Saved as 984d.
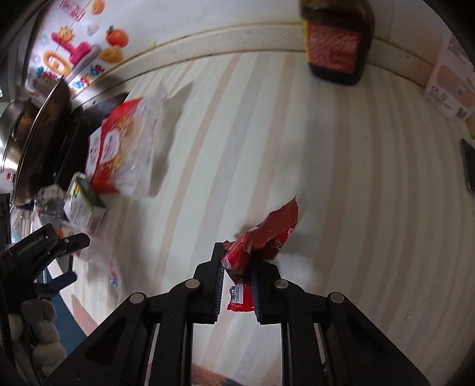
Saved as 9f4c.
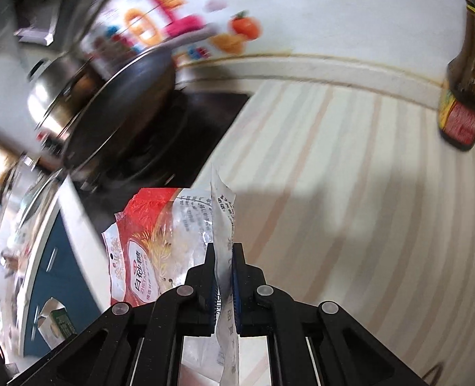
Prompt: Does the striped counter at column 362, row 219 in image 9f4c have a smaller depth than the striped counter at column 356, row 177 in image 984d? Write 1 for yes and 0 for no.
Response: 0

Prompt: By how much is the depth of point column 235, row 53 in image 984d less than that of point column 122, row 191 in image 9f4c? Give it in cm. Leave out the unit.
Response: 17.9

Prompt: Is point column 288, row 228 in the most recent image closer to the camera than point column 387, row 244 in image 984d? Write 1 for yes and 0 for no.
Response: 0

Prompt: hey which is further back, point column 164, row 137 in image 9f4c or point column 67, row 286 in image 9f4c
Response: point column 67, row 286 in image 9f4c

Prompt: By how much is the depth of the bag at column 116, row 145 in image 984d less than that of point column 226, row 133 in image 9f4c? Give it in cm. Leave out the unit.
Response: 12.0

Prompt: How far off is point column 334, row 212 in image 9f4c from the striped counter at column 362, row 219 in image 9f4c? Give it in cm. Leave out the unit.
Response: 3.3

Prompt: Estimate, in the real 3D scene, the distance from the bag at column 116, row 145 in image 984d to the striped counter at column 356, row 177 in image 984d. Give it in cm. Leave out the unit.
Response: 29.8

